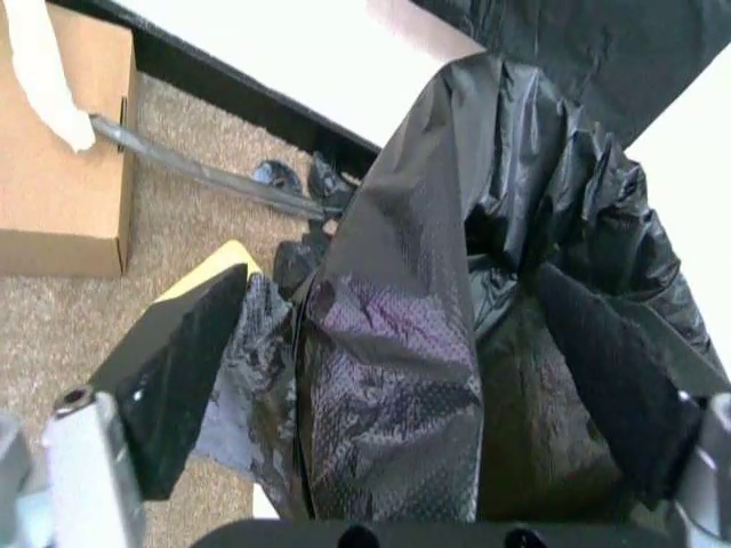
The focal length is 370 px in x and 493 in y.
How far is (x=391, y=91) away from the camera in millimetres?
437

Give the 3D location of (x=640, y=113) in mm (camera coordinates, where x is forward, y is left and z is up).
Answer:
(383, -287, 127)

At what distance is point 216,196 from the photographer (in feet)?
1.356

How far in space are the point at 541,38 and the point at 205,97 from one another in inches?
14.63

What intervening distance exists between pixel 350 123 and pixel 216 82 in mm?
163

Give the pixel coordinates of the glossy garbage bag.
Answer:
(457, 330)

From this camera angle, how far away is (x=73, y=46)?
0.335 metres

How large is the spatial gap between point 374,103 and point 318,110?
70 millimetres

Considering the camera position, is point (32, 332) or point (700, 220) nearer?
point (32, 332)

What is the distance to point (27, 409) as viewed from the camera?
0.279 meters

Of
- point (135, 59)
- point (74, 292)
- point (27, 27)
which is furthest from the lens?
point (135, 59)

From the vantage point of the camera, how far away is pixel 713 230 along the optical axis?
1.778 ft

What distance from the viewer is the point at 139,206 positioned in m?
0.371

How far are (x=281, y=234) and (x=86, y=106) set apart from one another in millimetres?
202

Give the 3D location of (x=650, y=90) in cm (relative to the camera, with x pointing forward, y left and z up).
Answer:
(36.8, -28.7, 14.0)

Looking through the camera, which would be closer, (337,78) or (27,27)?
(27,27)

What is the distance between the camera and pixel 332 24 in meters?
0.386

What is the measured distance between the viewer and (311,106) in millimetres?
456
